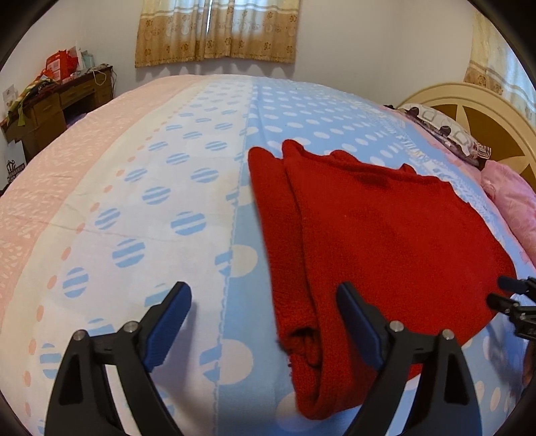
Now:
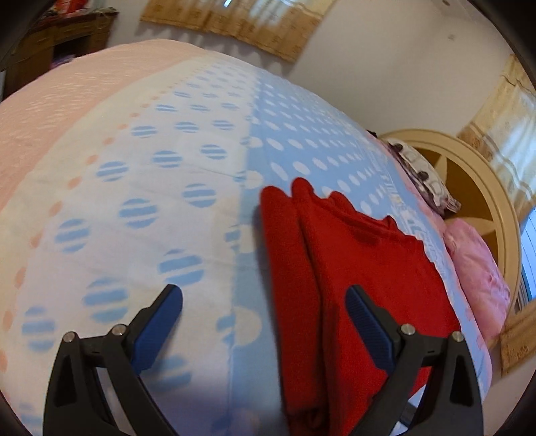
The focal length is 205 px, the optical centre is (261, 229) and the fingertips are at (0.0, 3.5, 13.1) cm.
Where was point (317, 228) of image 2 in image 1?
[308, 174]
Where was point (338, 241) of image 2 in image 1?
[335, 183]
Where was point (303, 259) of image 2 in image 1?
[291, 198]
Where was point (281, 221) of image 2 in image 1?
[267, 171]
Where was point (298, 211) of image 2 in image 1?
[286, 163]
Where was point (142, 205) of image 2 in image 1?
[159, 190]
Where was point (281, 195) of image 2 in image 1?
[266, 153]
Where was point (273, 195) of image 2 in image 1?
[258, 153]
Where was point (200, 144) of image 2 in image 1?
[204, 143]
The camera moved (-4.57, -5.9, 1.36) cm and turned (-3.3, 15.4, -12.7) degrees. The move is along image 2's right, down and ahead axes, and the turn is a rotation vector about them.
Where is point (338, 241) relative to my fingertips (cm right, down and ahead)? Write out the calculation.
Match in image 1: (335, 183)
Lens distortion: small
With the camera's turn undone = (335, 183) rotated by (3.3, -15.4, 12.7) degrees = (287, 184)
Disparity in y = 184 - 241 = -57 px
Pixels from centre = 184 - 229 = -45 px
Depth = (focal length * move down - pixels from centre * move ahead) / disparity = (205 * (-5.9) - (-45) * 1.36) / (-57) = (-1209.5 - (-61.2)) / (-57) = -1148.3 / (-57) = 20.1 cm
Right of the camera ~ 8.0 cm
Down from the camera ~ 1.2 cm
From the fingertips = (right, down, depth) - fingertips = (8.0, 1.2, 20.1) - (0.0, 3.5, 13.1) = (8.0, -2.3, 7.0) cm
Between the fingers? no
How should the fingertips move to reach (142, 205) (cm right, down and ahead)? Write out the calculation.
Match in image 1: (159, 190)
Lens distortion: too large to triangulate
Depth by eye ~ 14.1 cm
Right of the camera ~ -9.4 cm
Down from the camera ~ -1.9 cm
From the fingertips = (right, down, depth) - fingertips = (-9.4, -1.9, 14.1) - (0.0, 3.5, 13.1) = (-9.4, -5.4, 1.0) cm
Between the fingers? no
